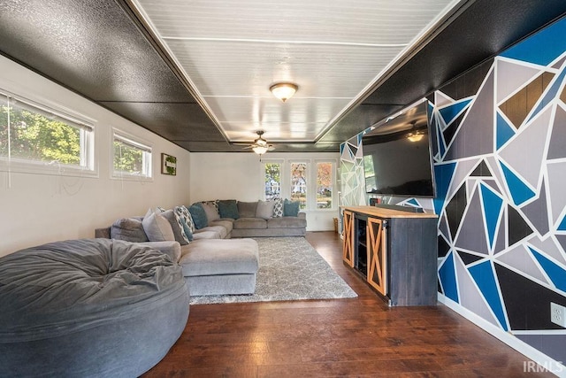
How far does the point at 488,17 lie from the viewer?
5.59ft

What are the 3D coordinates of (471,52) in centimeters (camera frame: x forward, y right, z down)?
(214, 151, -109)

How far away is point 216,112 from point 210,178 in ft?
12.1

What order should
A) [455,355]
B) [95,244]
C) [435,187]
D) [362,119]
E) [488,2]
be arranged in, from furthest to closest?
[362,119] → [435,187] → [95,244] → [455,355] → [488,2]

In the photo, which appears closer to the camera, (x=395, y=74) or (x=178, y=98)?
(x=395, y=74)

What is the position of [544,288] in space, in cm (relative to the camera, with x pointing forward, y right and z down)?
(178, 175, 66)

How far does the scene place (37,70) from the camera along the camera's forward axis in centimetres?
236

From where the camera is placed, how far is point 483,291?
2.28 meters

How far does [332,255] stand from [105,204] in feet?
11.8

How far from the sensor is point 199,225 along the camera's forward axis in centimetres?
517

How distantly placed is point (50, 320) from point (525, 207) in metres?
3.10

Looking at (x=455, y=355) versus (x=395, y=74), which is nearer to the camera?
(x=455, y=355)

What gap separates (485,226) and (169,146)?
5.59m

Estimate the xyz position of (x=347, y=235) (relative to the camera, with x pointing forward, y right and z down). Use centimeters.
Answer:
(407, 98, 72)

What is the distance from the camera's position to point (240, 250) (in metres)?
3.17

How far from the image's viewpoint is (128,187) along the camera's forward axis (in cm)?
393

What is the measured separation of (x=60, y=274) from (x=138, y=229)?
129 cm

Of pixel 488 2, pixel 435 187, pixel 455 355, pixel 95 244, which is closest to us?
pixel 488 2

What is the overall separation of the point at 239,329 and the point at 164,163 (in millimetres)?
4119

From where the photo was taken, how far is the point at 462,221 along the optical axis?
99.9 inches

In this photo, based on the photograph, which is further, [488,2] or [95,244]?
[95,244]

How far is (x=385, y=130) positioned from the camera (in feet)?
11.1

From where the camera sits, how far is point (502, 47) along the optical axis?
2.04 metres
